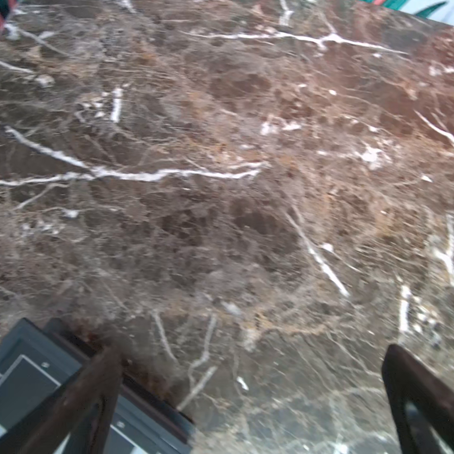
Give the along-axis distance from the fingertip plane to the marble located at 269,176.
186 millimetres
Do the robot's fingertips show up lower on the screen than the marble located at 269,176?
Yes
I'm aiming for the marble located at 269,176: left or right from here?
Right
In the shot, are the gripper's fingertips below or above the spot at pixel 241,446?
Above
